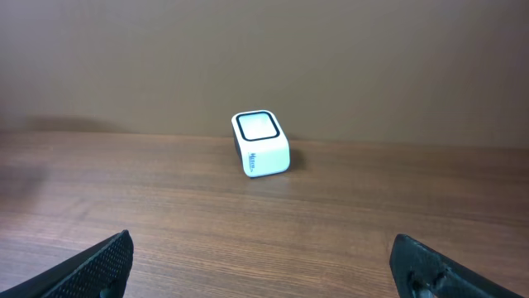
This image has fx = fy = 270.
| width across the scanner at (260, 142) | 9.3 centimetres |
